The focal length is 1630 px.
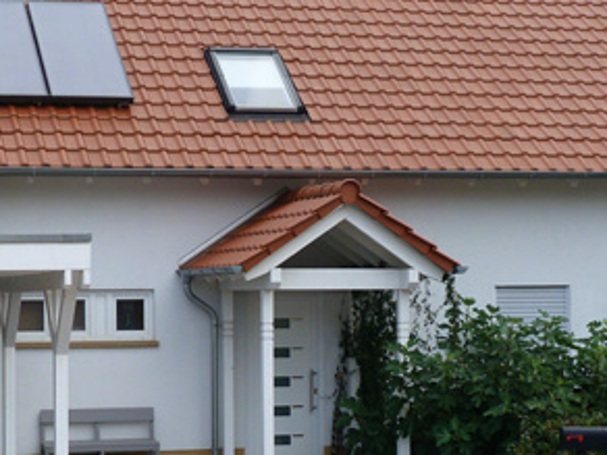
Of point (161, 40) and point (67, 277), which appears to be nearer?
point (67, 277)

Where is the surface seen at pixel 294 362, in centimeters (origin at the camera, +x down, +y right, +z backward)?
(161, -11, -1938)

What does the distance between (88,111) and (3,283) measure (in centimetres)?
276

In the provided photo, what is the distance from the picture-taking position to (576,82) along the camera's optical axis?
21.3 meters

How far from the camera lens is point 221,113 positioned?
19.3 metres

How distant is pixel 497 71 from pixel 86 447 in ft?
24.1

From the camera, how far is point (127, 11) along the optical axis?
20694 mm

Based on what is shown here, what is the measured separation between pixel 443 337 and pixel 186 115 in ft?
13.0

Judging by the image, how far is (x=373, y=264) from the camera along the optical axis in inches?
724

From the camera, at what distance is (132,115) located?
18.9 m

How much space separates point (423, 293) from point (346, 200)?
8.60ft

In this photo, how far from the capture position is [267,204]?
1913 cm

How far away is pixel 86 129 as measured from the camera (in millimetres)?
18517

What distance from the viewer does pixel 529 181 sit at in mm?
20011

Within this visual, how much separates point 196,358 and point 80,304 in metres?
1.50

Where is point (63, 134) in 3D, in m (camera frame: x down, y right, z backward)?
(-1.06, -2.72, -18.37)

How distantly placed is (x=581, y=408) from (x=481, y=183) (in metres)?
3.98

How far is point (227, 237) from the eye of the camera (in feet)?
61.4

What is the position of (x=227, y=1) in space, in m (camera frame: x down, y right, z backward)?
(-2.97, -1.00, -21.36)

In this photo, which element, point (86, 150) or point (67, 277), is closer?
point (67, 277)
